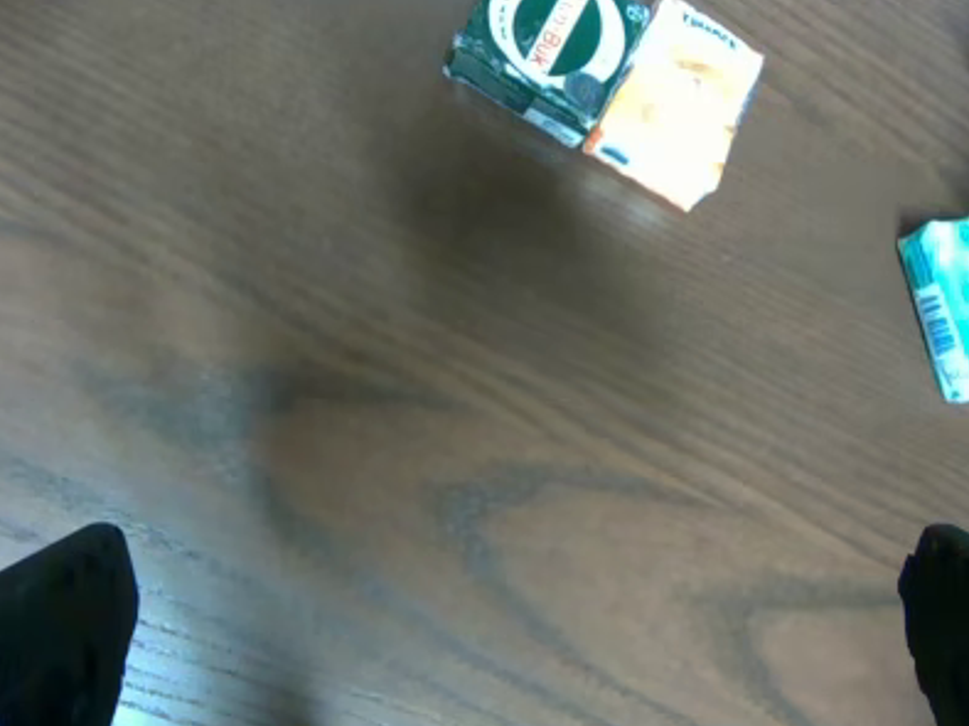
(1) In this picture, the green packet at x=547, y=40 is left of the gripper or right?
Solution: right
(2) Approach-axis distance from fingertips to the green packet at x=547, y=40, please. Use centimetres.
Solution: 24.6 cm
